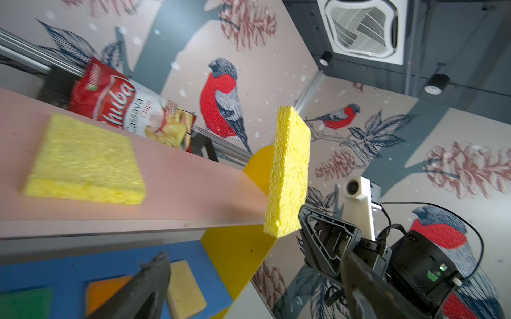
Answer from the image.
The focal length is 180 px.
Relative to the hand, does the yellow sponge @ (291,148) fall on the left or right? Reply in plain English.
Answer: I'm going with right.
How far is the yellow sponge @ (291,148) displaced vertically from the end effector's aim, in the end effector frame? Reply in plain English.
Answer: Around 0.010 m up, I think.
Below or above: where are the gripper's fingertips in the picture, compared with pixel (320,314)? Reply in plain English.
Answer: The gripper's fingertips appear above pixel (320,314) in the picture.
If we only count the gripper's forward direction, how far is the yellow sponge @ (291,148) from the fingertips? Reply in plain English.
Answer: Around 0.108 m to go.
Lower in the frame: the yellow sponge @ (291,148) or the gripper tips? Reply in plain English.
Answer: The gripper tips are lower in the frame.
